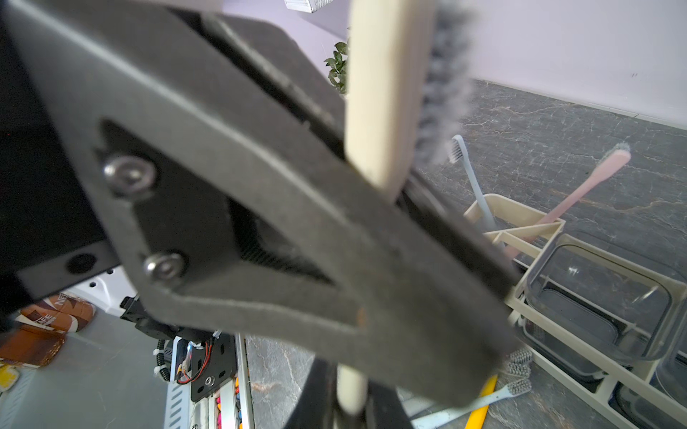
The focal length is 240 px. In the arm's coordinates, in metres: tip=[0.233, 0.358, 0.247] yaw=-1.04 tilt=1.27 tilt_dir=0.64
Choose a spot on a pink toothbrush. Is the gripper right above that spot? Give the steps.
Pink toothbrush: pixel (616, 157)
Spot straight below the gripper: (424, 421)
Gap right in the image: about 0.176 m
Gap up in the image: about 0.108 m
Image right, in the arm's axes = (cos(yaw), sin(yaw)) = (cos(-1.04), sin(-1.04)) = (0.506, -0.862)
Image up, in the arm's axes = (-sin(yaw), cos(yaw)) = (0.862, 0.506)
Move = gap right * image right + gap up * image up = 0.176 * (0.506, -0.862) + 0.108 * (0.862, 0.506) = (0.182, -0.097) m
Goal = tip + move = (0.233, 0.358) + (0.182, -0.097) = (0.415, 0.261) m
Distance to move = sqrt(0.182^2 + (-0.097)^2) = 0.206 m
Lined up (within 0.02 m)? 0.206 >= 0.02, so no
